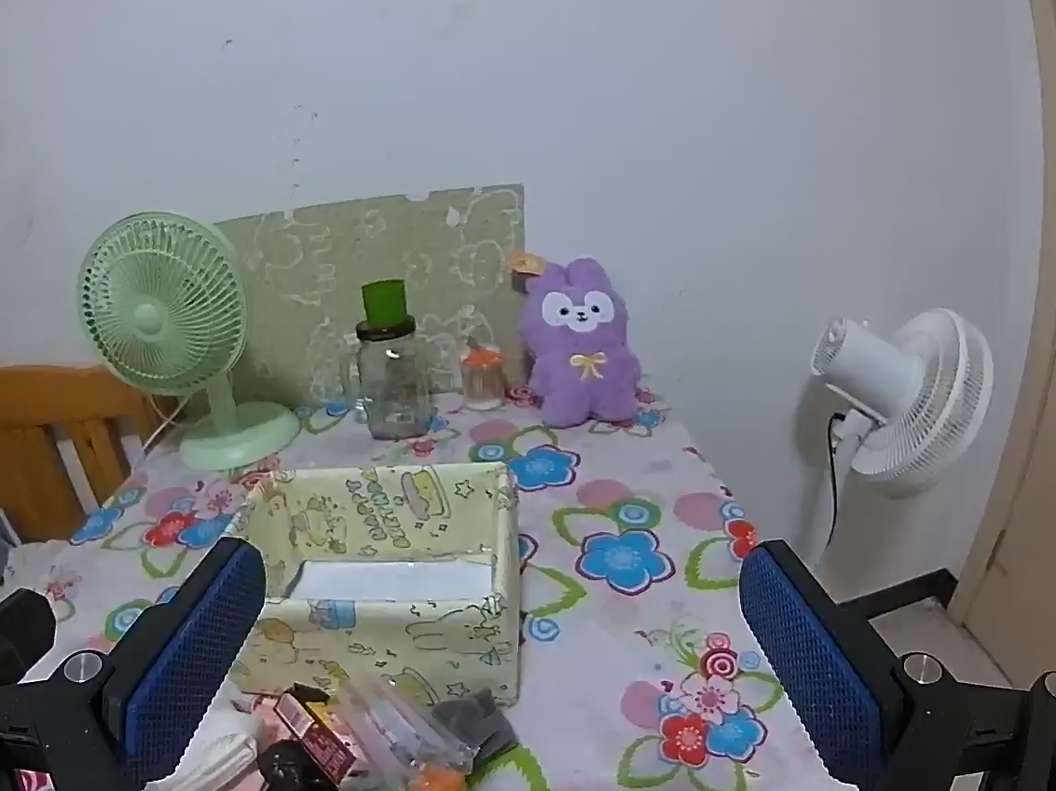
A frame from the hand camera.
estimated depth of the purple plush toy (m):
0.69
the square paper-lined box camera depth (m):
0.43
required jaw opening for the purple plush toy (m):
0.12
